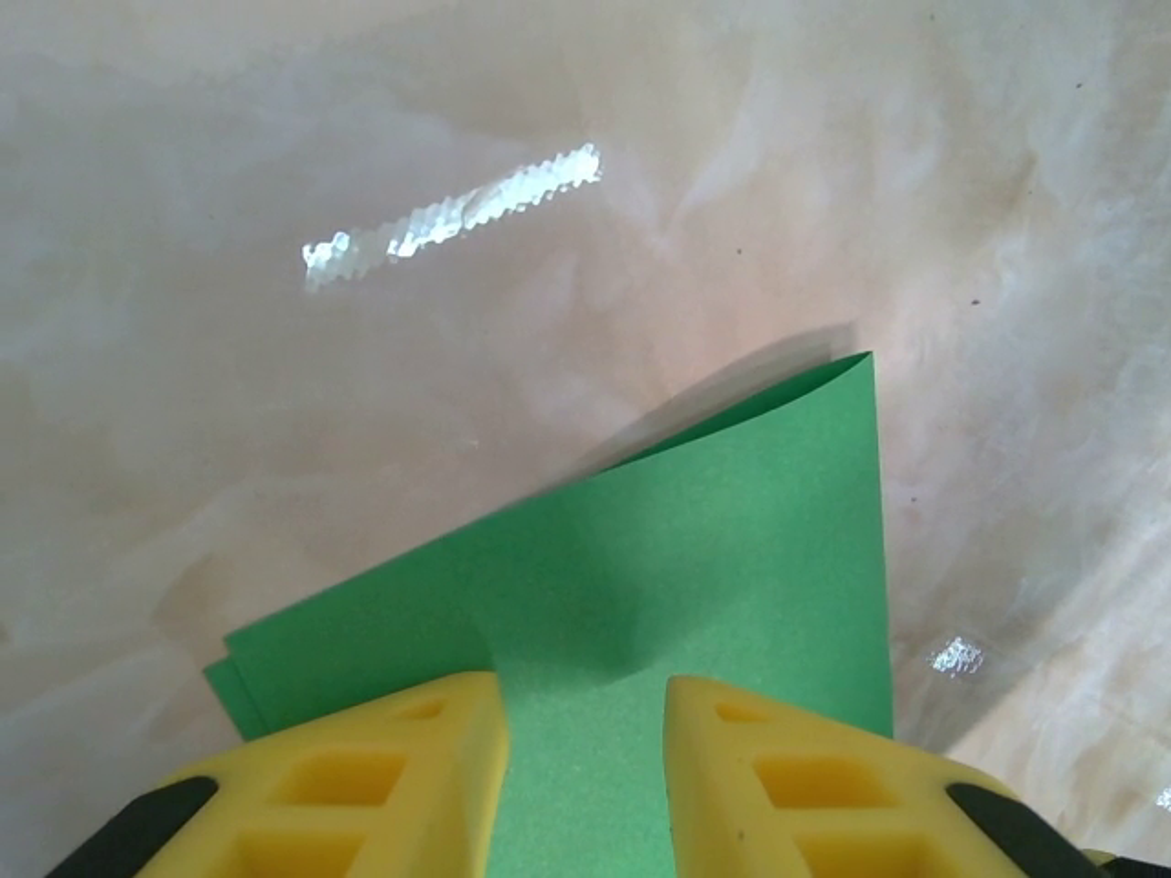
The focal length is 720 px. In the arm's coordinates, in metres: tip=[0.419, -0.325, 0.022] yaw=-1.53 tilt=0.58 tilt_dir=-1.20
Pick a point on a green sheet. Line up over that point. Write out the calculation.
Green sheet: at (718, 556)
Going straight down, the gripper lands at: (562, 690)
Offset right in the picture ~ 0.026 m
Offset up in the picture ~ 0.015 m
Picture right, in the arm's axes = (cos(yaw), sin(yaw)) = (cos(-1.53), sin(-1.53)) = (0.041, -0.999)
Picture up, in the arm's axes = (-sin(yaw), cos(yaw)) = (0.999, 0.041)
Move = offset right * picture right + offset up * picture up = 0.026 * (0.041, -0.999) + 0.015 * (0.999, 0.041) = (0.016, -0.025) m
New position = tip + move = (0.419, -0.325) + (0.016, -0.025) = (0.435, -0.350) m
Length of the move = sqrt(0.016**2 + (-0.025)**2) = 0.030 m
Lined up already (within 0.02 m)? 0.030 >= 0.02, so no
